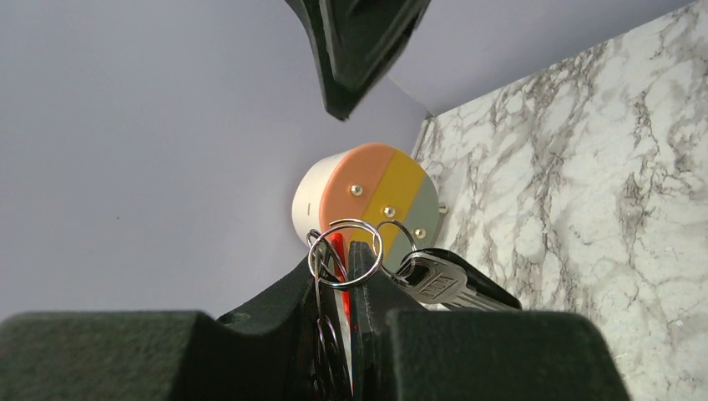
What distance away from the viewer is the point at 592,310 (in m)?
0.42

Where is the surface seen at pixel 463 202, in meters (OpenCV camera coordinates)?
(0.207, -0.005, 0.703)

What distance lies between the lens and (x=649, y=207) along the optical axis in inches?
16.96

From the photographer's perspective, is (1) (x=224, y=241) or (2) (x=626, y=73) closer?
(2) (x=626, y=73)

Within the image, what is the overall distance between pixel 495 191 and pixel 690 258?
30.4 cm

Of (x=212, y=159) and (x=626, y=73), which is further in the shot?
(x=212, y=159)

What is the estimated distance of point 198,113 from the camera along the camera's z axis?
2.214 feet

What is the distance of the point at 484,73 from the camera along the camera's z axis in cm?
84.5

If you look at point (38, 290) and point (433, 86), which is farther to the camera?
point (433, 86)

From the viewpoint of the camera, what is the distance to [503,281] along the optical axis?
0.54 m

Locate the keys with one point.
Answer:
(452, 283)

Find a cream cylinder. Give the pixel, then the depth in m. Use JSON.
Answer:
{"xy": [371, 201], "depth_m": 0.628}

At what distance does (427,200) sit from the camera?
68.5 cm

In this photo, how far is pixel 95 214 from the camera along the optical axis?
567 millimetres

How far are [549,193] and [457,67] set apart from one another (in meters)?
0.44

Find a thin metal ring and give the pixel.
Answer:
(344, 253)

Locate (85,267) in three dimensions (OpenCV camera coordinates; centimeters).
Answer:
(-42.1, 9.7, 55.4)

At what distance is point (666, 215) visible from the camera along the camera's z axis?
0.41m

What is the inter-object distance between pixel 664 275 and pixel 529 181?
9.72 inches

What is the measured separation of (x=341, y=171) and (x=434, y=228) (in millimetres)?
218
